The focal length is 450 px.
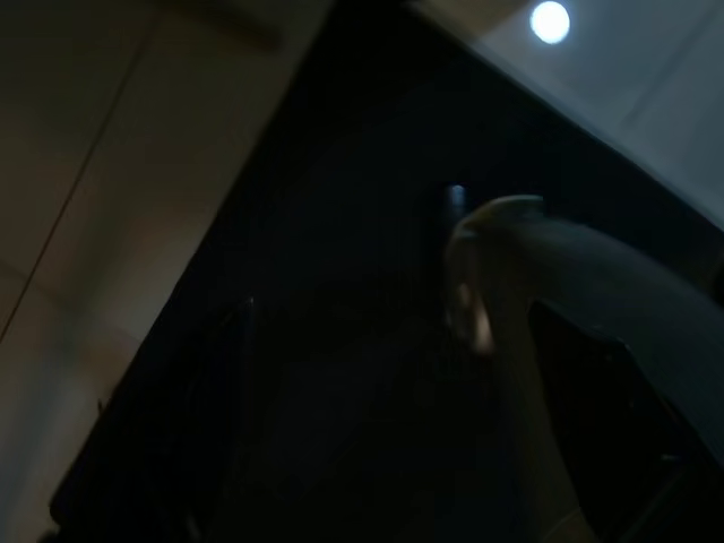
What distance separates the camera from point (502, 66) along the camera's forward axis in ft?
1.750

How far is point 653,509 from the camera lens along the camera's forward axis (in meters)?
0.065

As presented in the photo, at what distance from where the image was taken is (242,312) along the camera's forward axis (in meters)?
0.102

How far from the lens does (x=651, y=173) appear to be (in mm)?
555

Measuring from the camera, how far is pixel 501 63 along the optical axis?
1.749ft

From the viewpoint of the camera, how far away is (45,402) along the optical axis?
734mm

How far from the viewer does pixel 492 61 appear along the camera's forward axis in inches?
20.96

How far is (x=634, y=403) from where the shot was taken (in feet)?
0.234

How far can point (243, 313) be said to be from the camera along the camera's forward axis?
102mm
